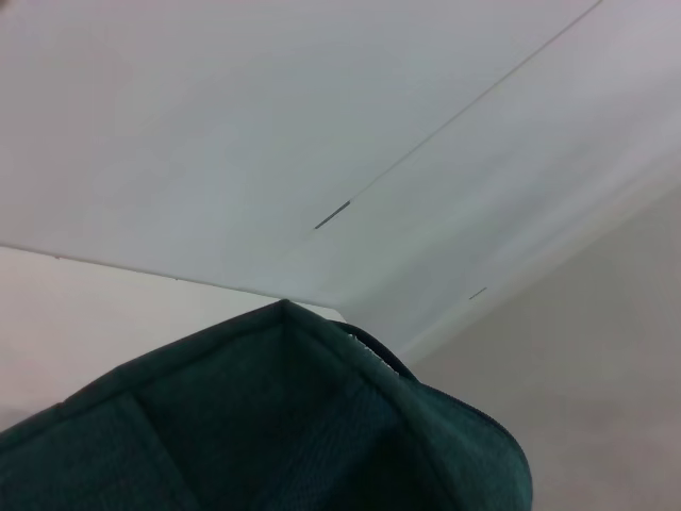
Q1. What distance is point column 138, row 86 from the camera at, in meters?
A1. 0.348

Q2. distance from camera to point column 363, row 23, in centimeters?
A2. 40.4

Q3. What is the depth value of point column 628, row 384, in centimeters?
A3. 154.8

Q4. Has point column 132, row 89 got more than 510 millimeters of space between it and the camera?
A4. nope

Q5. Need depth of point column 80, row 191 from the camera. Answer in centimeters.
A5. 39.6

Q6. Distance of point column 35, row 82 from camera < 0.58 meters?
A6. yep

